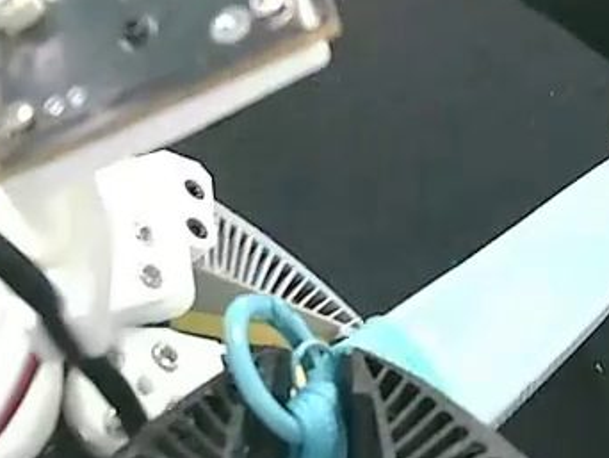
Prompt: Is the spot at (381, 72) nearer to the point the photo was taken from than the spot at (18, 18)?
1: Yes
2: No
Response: 2

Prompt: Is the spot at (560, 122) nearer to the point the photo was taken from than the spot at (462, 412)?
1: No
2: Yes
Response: 1

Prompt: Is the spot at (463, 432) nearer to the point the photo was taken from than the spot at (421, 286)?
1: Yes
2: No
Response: 1

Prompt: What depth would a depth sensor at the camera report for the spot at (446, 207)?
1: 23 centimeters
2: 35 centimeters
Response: 2

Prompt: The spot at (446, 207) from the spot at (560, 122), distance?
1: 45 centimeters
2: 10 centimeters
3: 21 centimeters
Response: 2

